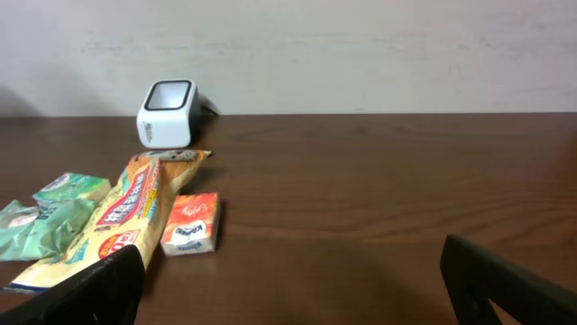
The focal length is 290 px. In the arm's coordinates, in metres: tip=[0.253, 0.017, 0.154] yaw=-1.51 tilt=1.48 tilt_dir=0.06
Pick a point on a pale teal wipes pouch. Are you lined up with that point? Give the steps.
Pale teal wipes pouch: pixel (39, 231)
Going straight down, the gripper lands: below the picture
Gap right in the picture: about -0.250 m
Gap up in the picture: about 0.148 m
Picture right, in the arm's axes = (cos(yaw), sin(yaw)) = (cos(-1.51), sin(-1.51)) = (0.061, -0.998)
Picture up, in the arm's axes = (-sin(yaw), cos(yaw)) = (0.998, 0.061)
Move = gap right * picture right + gap up * picture up = -0.250 * (0.061, -0.998) + 0.148 * (0.998, 0.061) = (0.132, 0.259) m
Goal = tip + move = (0.253, 0.017) + (0.132, 0.259) = (0.385, 0.276) m
Distance to move = sqrt(0.132^2 + 0.259^2) = 0.291 m
Lined up (within 0.02 m)? 0.291 >= 0.02, so no
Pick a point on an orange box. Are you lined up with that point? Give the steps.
Orange box: pixel (189, 237)
Going straight down, the gripper lands: below the picture
Gap right in the picture: about -0.101 m
Gap up in the picture: about 0.149 m
Picture right, in the arm's axes = (cos(yaw), sin(yaw)) = (cos(-1.51), sin(-1.51)) = (0.061, -0.998)
Picture up, in the arm's axes = (-sin(yaw), cos(yaw)) = (0.998, 0.061)
Move = gap right * picture right + gap up * picture up = -0.101 * (0.061, -0.998) + 0.149 * (0.998, 0.061) = (0.143, 0.110) m
Goal = tip + move = (0.253, 0.017) + (0.143, 0.110) = (0.396, 0.127) m
Distance to move = sqrt(0.143^2 + 0.110^2) = 0.180 m
Lined up (within 0.02 m)? 0.180 >= 0.02, so no
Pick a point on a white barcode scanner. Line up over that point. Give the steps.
White barcode scanner: pixel (169, 113)
Going straight down, the gripper lands: below the picture
Gap right in the picture: about -0.198 m
Gap up in the picture: about 0.391 m
Picture right, in the arm's axes = (cos(yaw), sin(yaw)) = (cos(-1.51), sin(-1.51)) = (0.061, -0.998)
Picture up, in the arm's axes = (-sin(yaw), cos(yaw)) = (0.998, 0.061)
Move = gap right * picture right + gap up * picture up = -0.198 * (0.061, -0.998) + 0.391 * (0.998, 0.061) = (0.378, 0.221) m
Goal = tip + move = (0.253, 0.017) + (0.378, 0.221) = (0.631, 0.238) m
Distance to move = sqrt(0.378^2 + 0.221^2) = 0.438 m
Lined up already (within 0.02 m)? 0.438 >= 0.02, so no
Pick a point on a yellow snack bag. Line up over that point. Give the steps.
Yellow snack bag: pixel (127, 221)
Going straight down, the gripper lands: below the picture
Gap right in the picture: about -0.167 m
Gap up in the picture: about 0.160 m
Picture right, in the arm's axes = (cos(yaw), sin(yaw)) = (cos(-1.51), sin(-1.51)) = (0.061, -0.998)
Picture up, in the arm's axes = (-sin(yaw), cos(yaw)) = (0.998, 0.061)
Move = gap right * picture right + gap up * picture up = -0.167 * (0.061, -0.998) + 0.160 * (0.998, 0.061) = (0.149, 0.176) m
Goal = tip + move = (0.253, 0.017) + (0.149, 0.176) = (0.402, 0.193) m
Distance to move = sqrt(0.149^2 + 0.176^2) = 0.231 m
Lined up already (within 0.02 m)? 0.231 >= 0.02, so no
